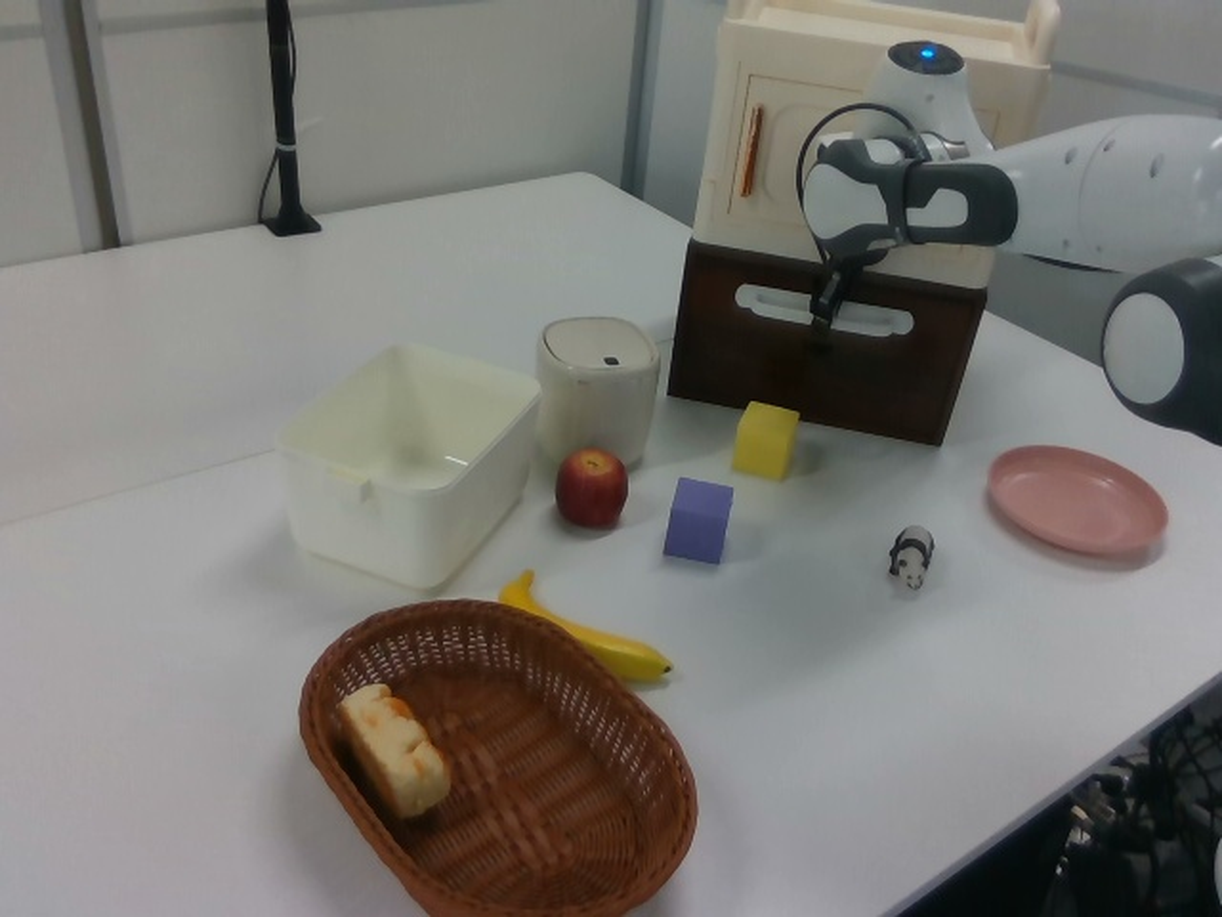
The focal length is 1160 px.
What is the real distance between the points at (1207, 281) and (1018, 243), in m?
0.201
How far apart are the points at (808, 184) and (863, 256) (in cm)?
19.1
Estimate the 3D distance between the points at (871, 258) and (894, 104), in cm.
19.2
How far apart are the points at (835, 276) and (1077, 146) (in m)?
0.423
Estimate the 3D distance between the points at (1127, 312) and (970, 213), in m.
0.196
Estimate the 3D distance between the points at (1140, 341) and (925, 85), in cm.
42.7
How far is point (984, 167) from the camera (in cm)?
86.7
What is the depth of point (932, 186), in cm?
90.5
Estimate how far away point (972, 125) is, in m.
1.036
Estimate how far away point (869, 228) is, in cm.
98.4
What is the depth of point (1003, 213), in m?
0.856
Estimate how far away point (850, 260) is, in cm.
121.2
